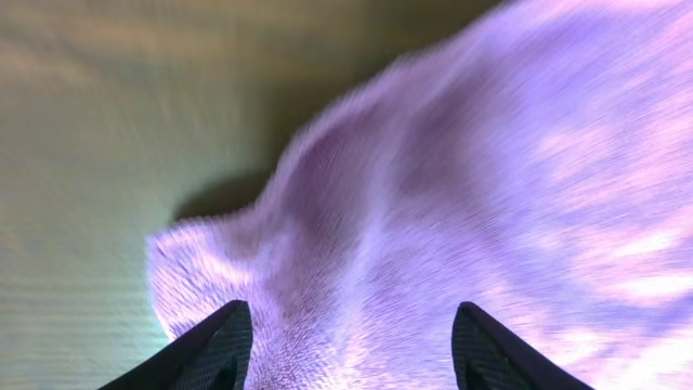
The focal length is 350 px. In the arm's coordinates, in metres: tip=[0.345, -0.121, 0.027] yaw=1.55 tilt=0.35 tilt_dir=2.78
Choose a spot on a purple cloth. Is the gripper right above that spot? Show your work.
Purple cloth: at (482, 185)
Going straight down, the gripper lands at: (336, 275)
Gap right in the picture: about 0.058 m
Gap up in the picture: about 0.032 m
Picture right, in the arm's axes = (cos(yaw), sin(yaw)) = (cos(1.55), sin(1.55)) = (0.021, 1.000)
Picture up, in the arm's axes = (-sin(yaw), cos(yaw)) = (-1.000, 0.021)
Move = gap right * picture right + gap up * picture up = 0.058 * (0.021, 1.000) + 0.032 * (-1.000, 0.021) = (-0.031, 0.059) m
New position = tip + move = (0.345, -0.121) + (-0.031, 0.059) = (0.314, -0.062) m
Length of the move = sqrt((-0.031)^2 + 0.059^2) = 0.067 m
Lined up (within 0.02 m)? 0.067 >= 0.02, so no
